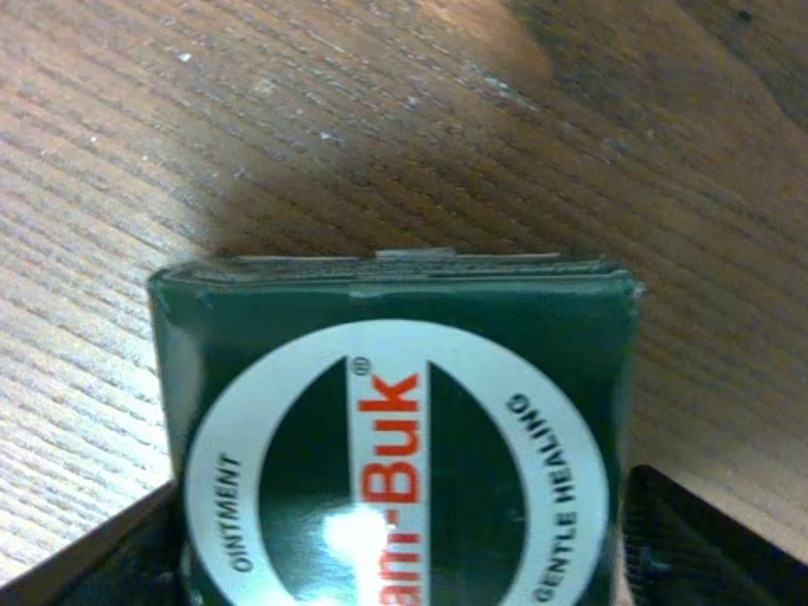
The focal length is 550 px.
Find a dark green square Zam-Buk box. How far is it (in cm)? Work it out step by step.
Pixel: (393, 384)
Edges: (169, 428), (621, 428)
Apparent size = 621 − 169 = 452 px
True size ≈ 5.9 cm
Depth = focal length × true size / apparent size = 550 × 5.9 / 452 = 7.2 cm
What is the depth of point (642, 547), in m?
0.07
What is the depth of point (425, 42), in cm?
8.3
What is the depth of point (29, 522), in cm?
10.6
